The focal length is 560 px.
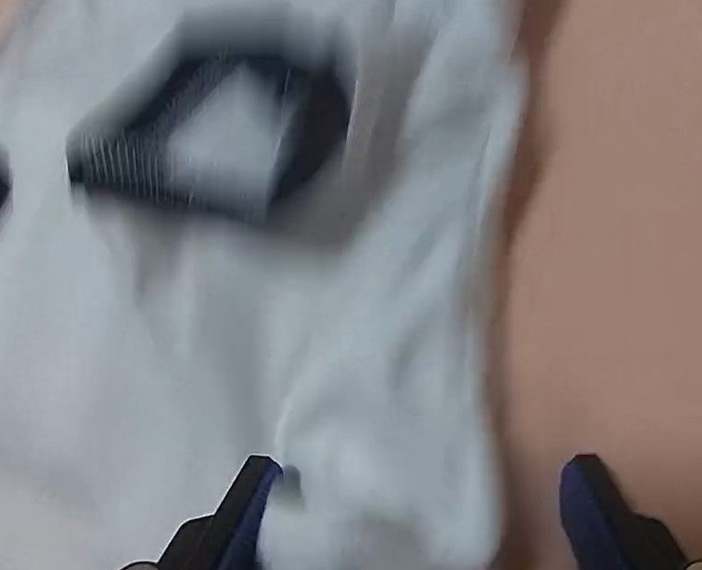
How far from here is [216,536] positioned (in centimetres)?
8.0

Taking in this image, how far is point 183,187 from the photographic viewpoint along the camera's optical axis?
0.128m

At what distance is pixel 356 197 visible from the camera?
12.6cm

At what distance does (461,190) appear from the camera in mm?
121

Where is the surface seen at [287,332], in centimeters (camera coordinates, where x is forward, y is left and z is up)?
(12.7, 1.5, -1.1)

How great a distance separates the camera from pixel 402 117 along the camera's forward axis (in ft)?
0.418

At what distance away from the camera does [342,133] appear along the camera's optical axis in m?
0.126

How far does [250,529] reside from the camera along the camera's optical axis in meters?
0.087

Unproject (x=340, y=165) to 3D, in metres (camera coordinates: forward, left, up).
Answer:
(0.125, 0.003, 0.027)

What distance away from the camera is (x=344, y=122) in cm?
12.7

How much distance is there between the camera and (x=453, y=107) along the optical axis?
12.5 centimetres
